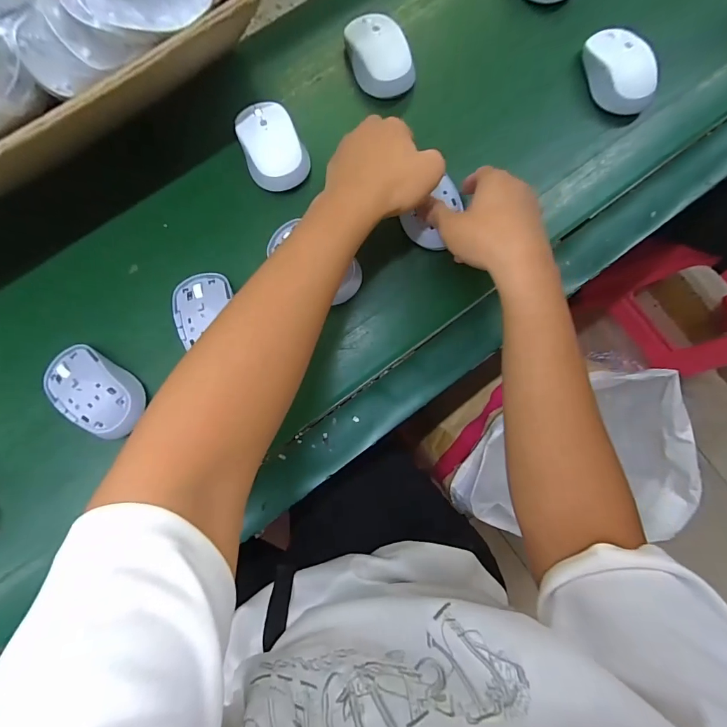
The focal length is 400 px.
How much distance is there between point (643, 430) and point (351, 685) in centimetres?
60.6

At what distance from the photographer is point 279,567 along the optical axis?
0.48 m

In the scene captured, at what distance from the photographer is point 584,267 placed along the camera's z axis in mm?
422

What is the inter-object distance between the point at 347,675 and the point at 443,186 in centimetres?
42.9

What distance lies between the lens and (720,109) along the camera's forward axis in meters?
0.45

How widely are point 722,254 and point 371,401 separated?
0.77m

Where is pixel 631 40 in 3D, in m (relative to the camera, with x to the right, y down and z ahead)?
(0.281, -0.339, 0.423)

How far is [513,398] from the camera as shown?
1.108 ft

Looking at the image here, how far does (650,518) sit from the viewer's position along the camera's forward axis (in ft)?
2.13

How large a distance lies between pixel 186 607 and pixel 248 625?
329mm

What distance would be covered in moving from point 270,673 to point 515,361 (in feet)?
0.96

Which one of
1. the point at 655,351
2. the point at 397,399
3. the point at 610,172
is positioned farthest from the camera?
the point at 655,351

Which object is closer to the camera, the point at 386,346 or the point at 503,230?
the point at 503,230

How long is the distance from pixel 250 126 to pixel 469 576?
56.1 cm

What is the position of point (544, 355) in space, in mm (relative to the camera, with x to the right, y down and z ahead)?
(142, -6, 317)

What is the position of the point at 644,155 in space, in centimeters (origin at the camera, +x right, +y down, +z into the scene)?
(30.6, -22.6, 43.8)

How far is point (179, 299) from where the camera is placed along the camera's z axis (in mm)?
395

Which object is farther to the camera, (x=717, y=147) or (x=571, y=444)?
(x=717, y=147)

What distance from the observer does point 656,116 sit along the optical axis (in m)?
0.44

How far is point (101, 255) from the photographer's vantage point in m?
0.42

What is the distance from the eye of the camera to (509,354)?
1.105 feet

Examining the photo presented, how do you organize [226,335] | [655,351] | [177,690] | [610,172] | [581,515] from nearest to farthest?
1. [177,690]
2. [226,335]
3. [581,515]
4. [610,172]
5. [655,351]
